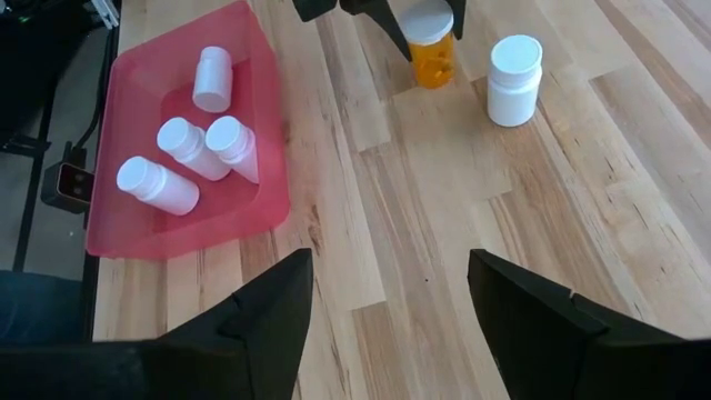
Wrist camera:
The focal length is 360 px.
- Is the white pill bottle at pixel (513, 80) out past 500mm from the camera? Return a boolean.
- False
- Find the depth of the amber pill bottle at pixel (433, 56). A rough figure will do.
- 313mm.
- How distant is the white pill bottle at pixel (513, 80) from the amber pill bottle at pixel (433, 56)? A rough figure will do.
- 78mm.
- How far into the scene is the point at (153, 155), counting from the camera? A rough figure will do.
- 438mm.
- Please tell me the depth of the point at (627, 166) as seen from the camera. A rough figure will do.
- 279mm.
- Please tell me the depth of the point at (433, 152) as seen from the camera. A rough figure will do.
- 333mm.
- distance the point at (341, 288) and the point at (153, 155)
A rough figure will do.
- 299mm.
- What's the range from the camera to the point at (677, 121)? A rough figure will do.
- 279mm.
